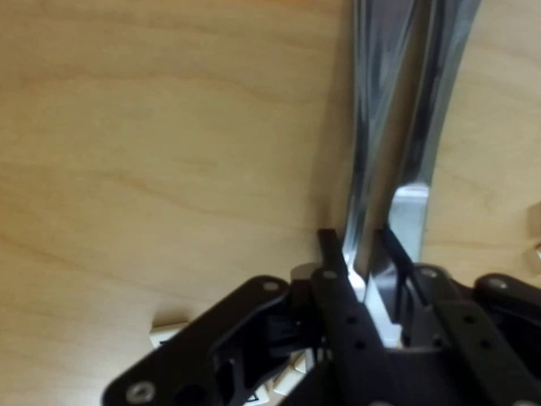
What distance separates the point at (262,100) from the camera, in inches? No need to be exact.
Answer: 6 in
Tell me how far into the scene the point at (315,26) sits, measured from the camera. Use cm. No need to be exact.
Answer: 13 cm
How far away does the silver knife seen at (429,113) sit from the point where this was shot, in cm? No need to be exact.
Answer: 14 cm
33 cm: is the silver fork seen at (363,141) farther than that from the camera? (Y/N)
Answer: N
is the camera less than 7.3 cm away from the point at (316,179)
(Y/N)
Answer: N
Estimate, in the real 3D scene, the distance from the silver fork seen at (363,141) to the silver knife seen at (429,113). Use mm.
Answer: 24 mm
